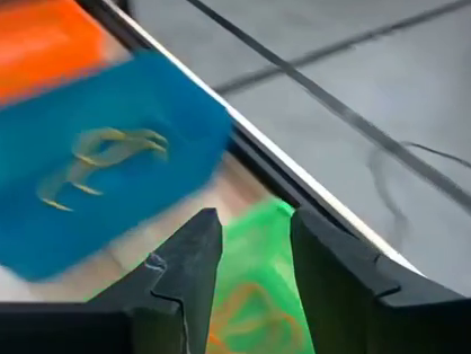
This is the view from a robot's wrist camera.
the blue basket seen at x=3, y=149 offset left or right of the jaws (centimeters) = left 18.9
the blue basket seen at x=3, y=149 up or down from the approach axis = down
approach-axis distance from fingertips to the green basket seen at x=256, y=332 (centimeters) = 8.1
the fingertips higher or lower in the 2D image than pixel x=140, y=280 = higher
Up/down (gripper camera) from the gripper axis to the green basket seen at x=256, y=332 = down
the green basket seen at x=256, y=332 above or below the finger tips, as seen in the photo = below
